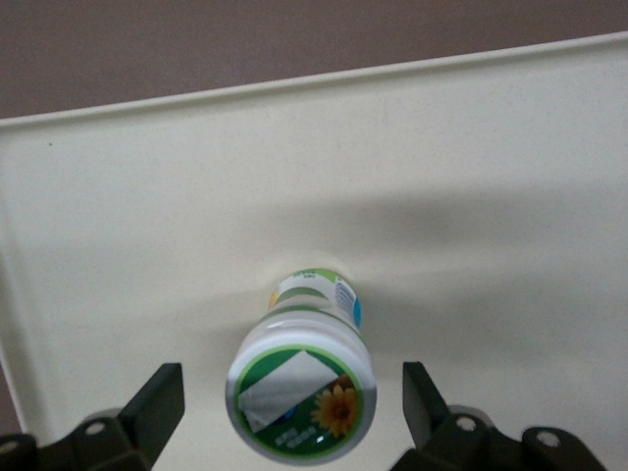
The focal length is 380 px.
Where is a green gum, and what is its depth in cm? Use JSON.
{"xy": [302, 393], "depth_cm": 12.1}
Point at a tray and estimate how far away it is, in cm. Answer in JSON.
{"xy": [147, 197], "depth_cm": 21.1}
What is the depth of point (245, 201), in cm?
20.9
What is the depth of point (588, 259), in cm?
20.5
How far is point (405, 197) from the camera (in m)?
0.204
